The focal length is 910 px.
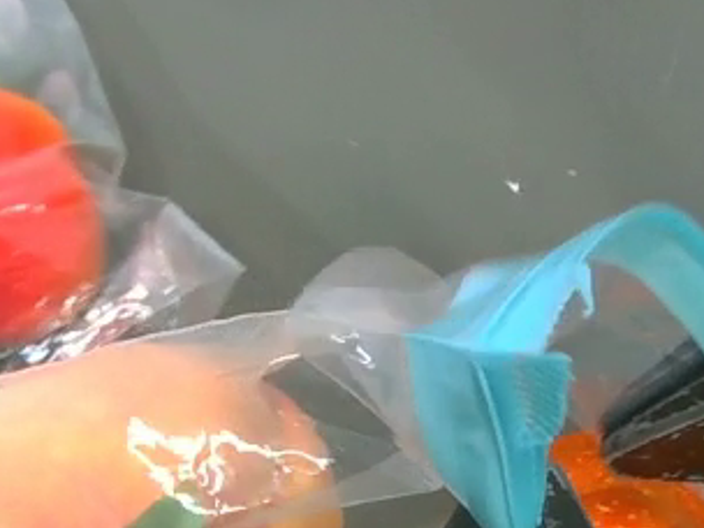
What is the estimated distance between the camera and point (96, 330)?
0.283 m

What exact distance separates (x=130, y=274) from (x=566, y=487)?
0.187 m

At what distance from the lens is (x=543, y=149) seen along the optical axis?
0.314 m

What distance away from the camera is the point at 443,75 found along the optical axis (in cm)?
33.2

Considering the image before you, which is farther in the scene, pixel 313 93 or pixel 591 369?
pixel 313 93

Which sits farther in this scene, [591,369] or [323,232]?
[323,232]

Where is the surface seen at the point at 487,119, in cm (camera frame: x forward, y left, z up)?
(32.3, -4.8, 5.1)

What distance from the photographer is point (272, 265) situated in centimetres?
32.3

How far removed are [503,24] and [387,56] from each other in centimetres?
4.3

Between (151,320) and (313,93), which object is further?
(313,93)

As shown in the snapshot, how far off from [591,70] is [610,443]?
0.621ft

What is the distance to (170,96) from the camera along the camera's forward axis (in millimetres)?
355

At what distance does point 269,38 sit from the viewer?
35.3cm

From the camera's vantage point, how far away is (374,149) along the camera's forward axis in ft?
1.079

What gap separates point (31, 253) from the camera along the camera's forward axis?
273 millimetres

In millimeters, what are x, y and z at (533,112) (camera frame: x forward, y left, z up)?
(320, -64, 53)

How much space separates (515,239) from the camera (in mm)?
306

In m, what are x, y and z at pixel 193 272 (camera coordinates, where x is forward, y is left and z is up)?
(0.281, 0.046, -0.003)

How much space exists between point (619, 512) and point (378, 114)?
0.192 m

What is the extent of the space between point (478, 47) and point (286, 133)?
0.247 feet

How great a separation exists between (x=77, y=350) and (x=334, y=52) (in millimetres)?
141
